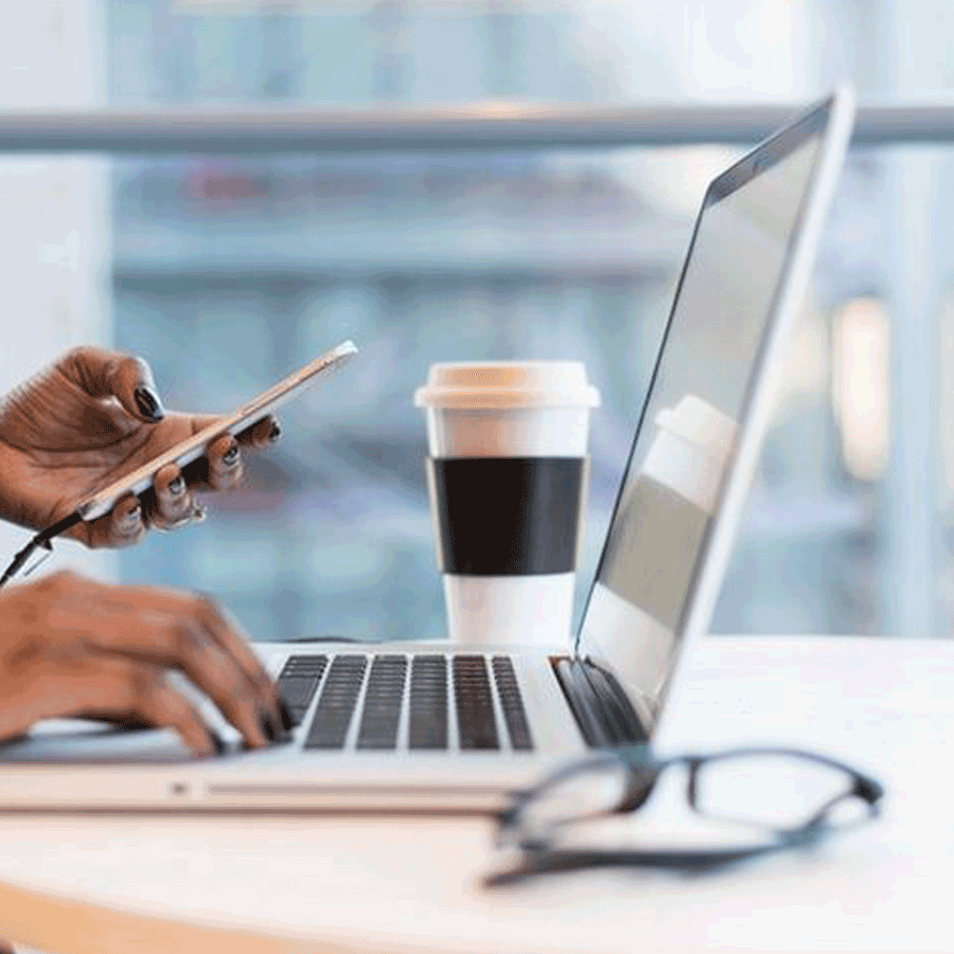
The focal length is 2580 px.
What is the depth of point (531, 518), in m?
1.30
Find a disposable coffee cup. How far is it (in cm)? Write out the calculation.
Pixel: (508, 494)
Endpoints: (506, 362), (509, 643)
Size in the image = √((509 - 506)² + (643 - 362)²) = 281 px
Physical size ≈ 14.1 cm
Distance = focal length · physical size / size in the image = 2580 · 14.1 / 281 = 129.5 cm
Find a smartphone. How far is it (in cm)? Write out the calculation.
Pixel: (214, 431)
Endpoints: (80, 515), (355, 345)
Size in the image = √((355 - 80)² + (515 - 345)²) = 323 px
Physical size ≈ 15.0 cm
Distance = focal length · physical size / size in the image = 2580 · 15.0 / 323 = 119.8 cm
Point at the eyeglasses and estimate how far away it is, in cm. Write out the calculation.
Pixel: (711, 795)
Endpoints: (499, 826), (882, 789)
Size in the image = √((882 - 499)² + (826 - 789)²) = 385 px
Physical size ≈ 13.1 cm
Distance = focal length · physical size / size in the image = 2580 · 13.1 / 385 = 87.8 cm
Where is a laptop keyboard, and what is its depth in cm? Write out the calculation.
Pixel: (406, 701)
Endpoints: (282, 692), (525, 711)
Size in the image = √((525 - 282)² + (711 - 692)²) = 244 px
Physical size ≈ 9.7 cm
Distance = focal length · physical size / size in the image = 2580 · 9.7 / 244 = 102.6 cm
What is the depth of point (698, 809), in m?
0.90
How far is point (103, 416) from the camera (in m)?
1.35
